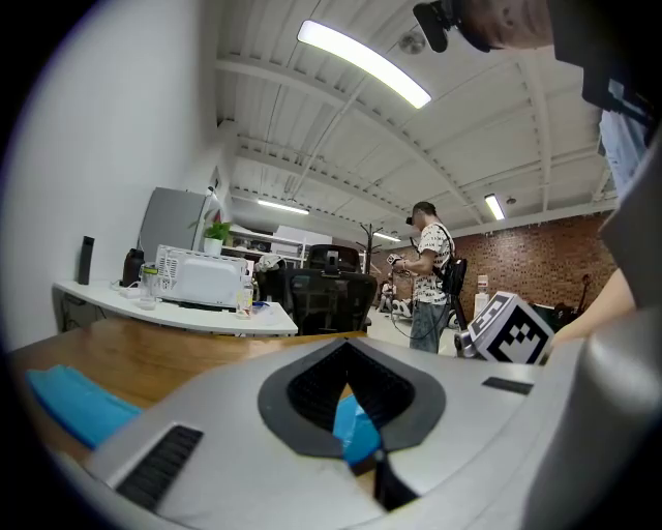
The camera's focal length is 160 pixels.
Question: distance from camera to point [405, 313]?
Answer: The camera is 3750 mm from point [405, 313].

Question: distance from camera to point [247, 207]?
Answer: The camera is 3495 mm from point [247, 207].

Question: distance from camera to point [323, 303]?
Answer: The camera is 836 mm from point [323, 303].

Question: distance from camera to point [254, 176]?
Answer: The camera is 2698 mm from point [254, 176].

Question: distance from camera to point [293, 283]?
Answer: The camera is 827 mm from point [293, 283].

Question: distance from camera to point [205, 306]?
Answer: The camera is 564 mm from point [205, 306].

